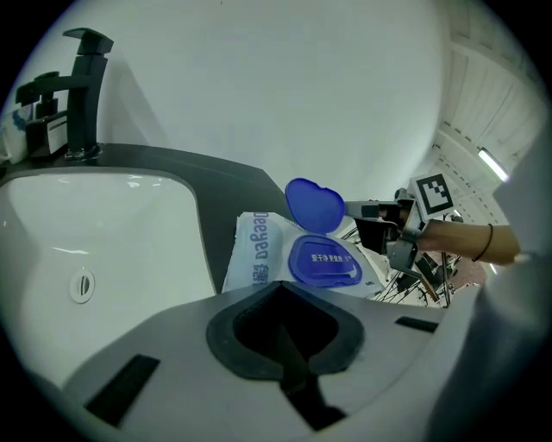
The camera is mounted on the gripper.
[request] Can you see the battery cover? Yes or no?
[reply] no
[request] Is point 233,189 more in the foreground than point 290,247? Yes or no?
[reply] no
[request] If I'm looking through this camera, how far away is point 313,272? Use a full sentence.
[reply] From the lens, point 313,272 is about 0.120m away.
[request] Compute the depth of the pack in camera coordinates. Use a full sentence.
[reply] The range from the camera to the pack is 0.112m.
